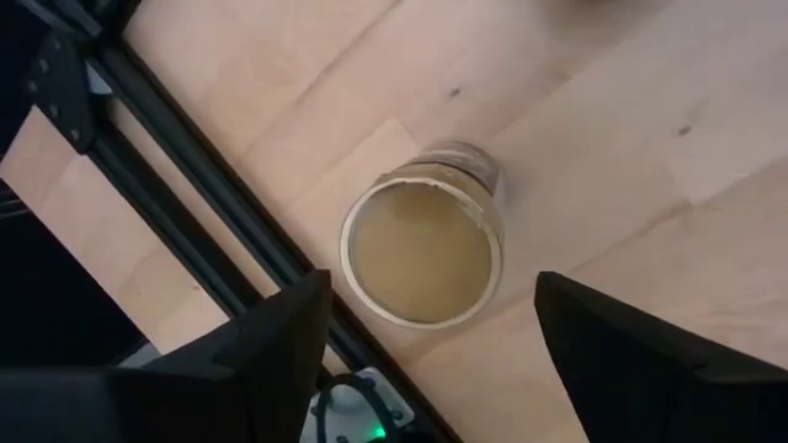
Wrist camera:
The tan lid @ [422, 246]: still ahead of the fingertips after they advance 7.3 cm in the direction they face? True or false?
false
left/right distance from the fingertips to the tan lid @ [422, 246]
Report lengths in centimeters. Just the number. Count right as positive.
-0.1
